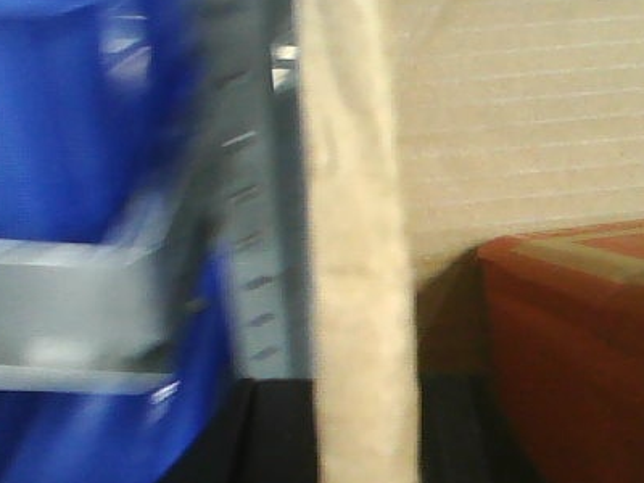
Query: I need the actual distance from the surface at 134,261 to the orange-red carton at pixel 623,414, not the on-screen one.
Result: Roughly 30.9cm in a straight line.
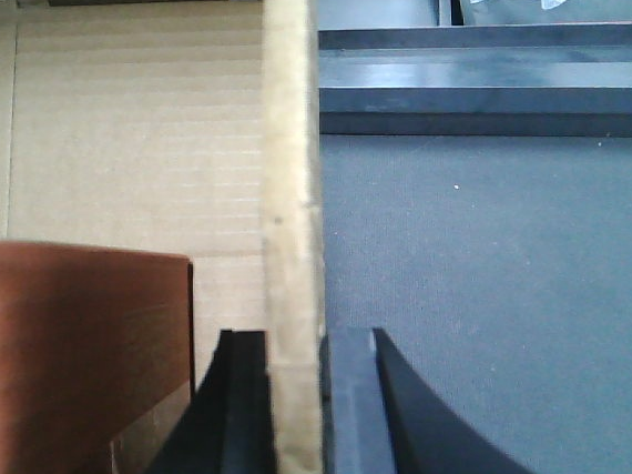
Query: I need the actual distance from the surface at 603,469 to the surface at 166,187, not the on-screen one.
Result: Roughly 43.2cm in a straight line.
